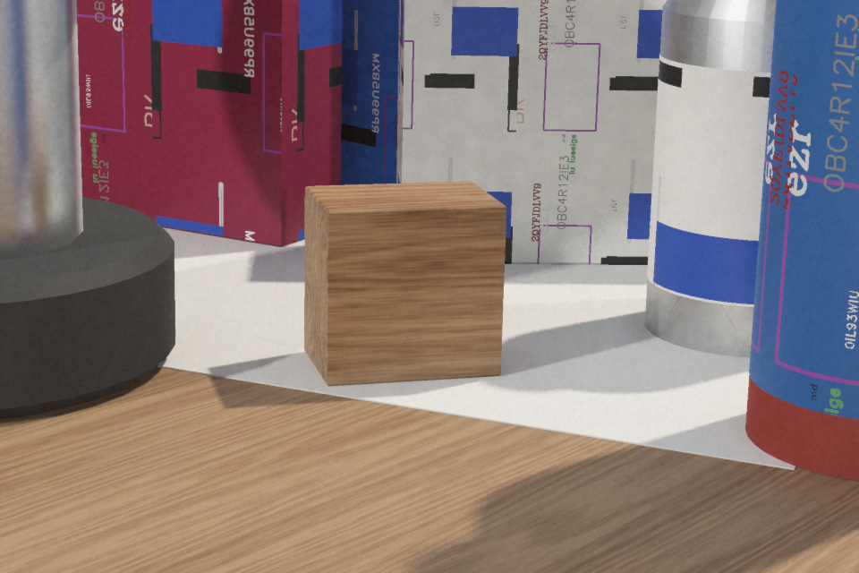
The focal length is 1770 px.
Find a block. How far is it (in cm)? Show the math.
Pixel: (403, 282)
Edges: (304, 283), (503, 283)
Span in pixels = 503 - 304 = 199 px
True span ≈ 5.6 cm
Depth = focal length × true span / span in pixels = 1770 × 5.6 / 199 = 49.8 cm
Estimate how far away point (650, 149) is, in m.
0.60
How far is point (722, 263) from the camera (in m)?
0.50
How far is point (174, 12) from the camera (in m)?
0.62
